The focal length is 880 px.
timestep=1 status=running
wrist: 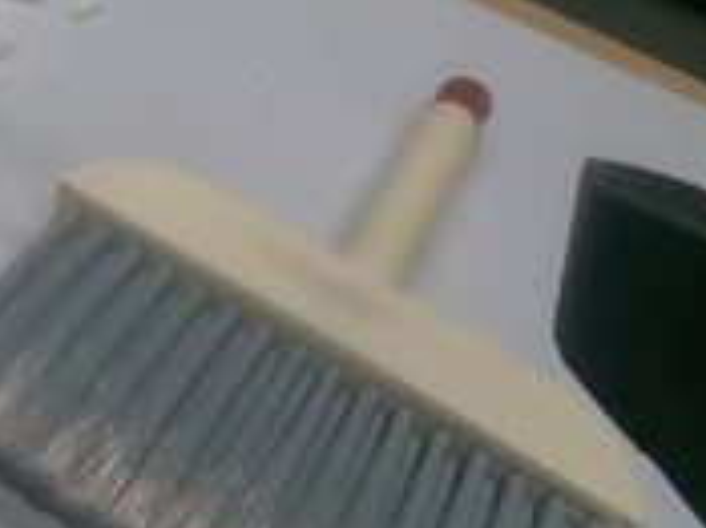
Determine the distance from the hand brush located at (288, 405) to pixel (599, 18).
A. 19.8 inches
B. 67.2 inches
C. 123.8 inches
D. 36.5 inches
B.
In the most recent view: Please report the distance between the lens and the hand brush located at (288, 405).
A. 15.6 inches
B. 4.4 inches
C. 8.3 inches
C.
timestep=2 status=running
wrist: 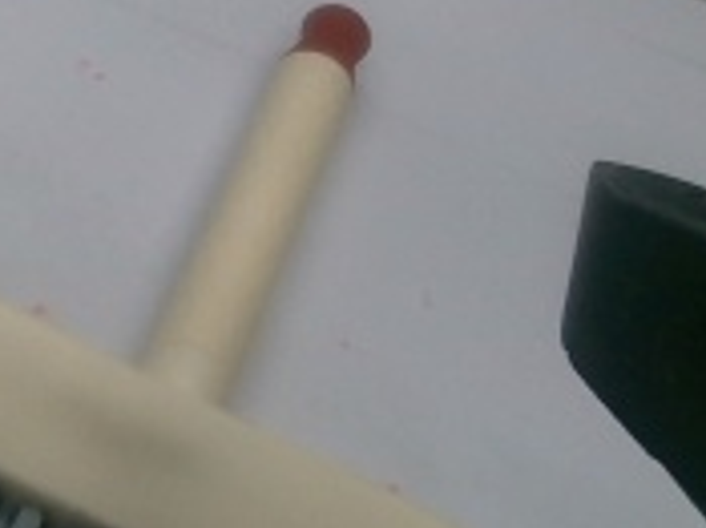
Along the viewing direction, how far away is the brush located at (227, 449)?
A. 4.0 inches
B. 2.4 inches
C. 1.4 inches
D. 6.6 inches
D.
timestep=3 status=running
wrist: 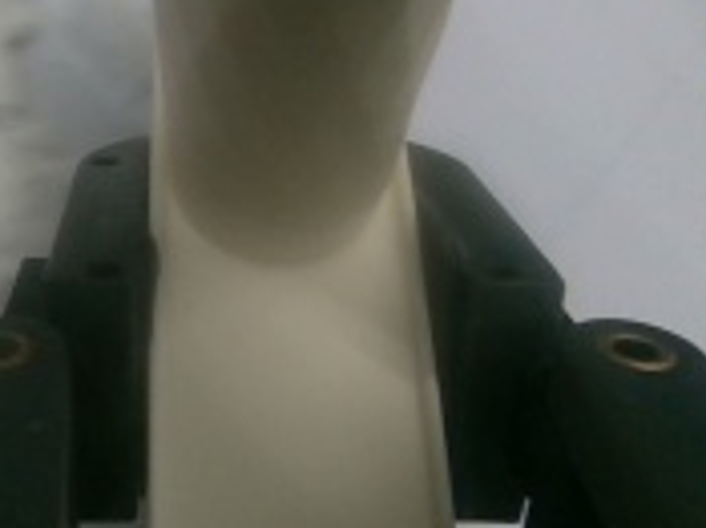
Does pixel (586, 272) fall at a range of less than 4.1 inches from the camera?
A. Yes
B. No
B.
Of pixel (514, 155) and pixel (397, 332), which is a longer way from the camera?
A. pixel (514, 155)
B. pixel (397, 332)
A.
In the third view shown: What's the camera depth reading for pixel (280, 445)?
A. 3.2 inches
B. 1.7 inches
A.
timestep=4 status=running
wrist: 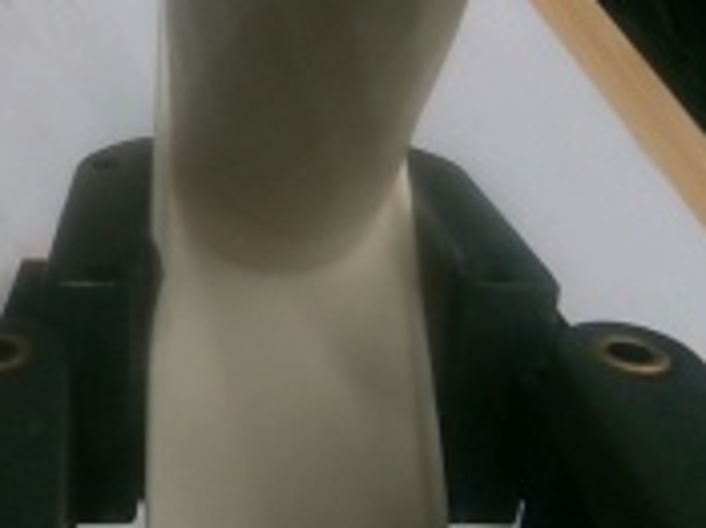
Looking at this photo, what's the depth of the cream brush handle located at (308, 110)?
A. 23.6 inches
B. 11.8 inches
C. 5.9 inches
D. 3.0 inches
D.
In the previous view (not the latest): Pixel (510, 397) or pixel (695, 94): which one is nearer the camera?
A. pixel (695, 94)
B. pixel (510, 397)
B.
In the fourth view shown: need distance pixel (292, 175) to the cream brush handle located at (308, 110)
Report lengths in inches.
0.3 inches.
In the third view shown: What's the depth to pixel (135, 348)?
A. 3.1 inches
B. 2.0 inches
A.
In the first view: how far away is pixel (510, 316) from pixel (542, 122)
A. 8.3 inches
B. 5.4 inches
B.
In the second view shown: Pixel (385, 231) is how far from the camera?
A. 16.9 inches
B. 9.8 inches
B.
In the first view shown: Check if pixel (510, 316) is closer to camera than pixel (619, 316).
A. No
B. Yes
A.
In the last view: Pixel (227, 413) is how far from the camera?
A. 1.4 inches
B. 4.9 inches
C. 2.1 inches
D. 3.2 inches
D.
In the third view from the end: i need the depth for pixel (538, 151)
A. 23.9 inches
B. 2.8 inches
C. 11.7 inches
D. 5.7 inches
C.
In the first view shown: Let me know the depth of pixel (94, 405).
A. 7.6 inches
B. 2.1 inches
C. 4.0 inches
A.
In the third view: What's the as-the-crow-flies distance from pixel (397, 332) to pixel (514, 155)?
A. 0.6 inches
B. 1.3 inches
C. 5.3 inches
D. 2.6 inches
C.
